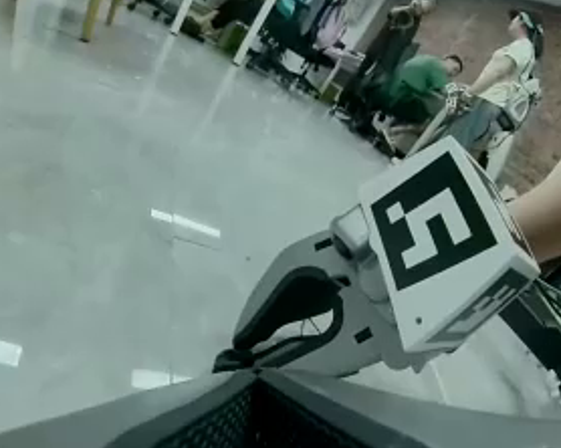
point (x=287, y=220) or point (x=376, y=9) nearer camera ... point (x=287, y=220)
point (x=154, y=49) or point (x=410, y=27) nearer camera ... point (x=154, y=49)
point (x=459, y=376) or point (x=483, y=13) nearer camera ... point (x=459, y=376)
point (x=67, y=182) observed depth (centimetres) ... 25.7
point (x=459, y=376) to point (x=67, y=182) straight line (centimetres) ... 55.1
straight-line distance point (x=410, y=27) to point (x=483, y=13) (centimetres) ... 180.6
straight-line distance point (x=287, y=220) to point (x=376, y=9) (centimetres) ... 581.0
